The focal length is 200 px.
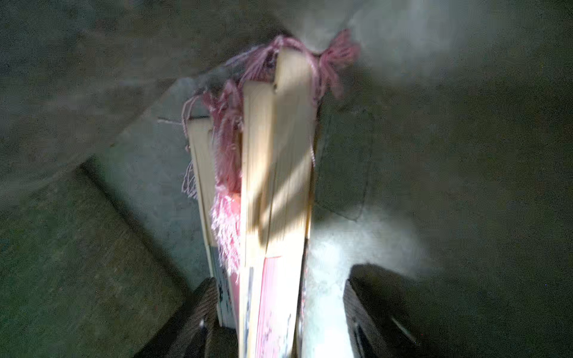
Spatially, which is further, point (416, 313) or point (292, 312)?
point (292, 312)

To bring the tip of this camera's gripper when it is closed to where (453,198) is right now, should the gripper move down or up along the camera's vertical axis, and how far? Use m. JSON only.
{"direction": "up", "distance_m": 0.044}

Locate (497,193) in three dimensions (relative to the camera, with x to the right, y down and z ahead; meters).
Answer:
(0.058, 0.004, 0.054)

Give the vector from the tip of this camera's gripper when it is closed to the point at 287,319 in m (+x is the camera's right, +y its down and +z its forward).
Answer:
(0.003, 0.024, 0.017)

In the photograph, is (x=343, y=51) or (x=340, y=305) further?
(x=340, y=305)

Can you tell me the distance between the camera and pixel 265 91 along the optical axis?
7.4cm

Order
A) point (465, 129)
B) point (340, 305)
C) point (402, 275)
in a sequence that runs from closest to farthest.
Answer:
point (465, 129)
point (402, 275)
point (340, 305)

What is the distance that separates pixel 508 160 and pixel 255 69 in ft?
0.267

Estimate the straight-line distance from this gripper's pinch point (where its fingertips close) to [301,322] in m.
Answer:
0.041

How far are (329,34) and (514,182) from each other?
6.7 cm

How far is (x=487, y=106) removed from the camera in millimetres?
54

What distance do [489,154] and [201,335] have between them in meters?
0.114

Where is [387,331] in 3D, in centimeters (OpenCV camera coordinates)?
(3.4, 4.6, 6.4)

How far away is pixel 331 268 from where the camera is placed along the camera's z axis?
10.5 cm

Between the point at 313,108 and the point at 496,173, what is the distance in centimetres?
6.0

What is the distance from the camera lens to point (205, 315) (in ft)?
0.271

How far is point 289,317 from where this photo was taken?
0.113 m

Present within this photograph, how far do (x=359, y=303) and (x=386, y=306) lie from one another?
17 mm

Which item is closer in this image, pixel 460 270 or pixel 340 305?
pixel 460 270

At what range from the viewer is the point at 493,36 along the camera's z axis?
0.052m

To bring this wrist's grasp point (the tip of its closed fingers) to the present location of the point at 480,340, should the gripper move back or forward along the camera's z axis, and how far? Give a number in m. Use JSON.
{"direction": "back", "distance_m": 0.036}

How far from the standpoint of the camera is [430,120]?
0.212 ft

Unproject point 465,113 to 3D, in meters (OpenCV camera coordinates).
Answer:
(0.053, -0.017, 0.058)

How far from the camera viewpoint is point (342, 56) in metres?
0.076

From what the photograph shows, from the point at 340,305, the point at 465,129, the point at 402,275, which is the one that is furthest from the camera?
the point at 340,305

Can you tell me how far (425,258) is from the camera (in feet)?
0.234

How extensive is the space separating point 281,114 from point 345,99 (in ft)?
0.091
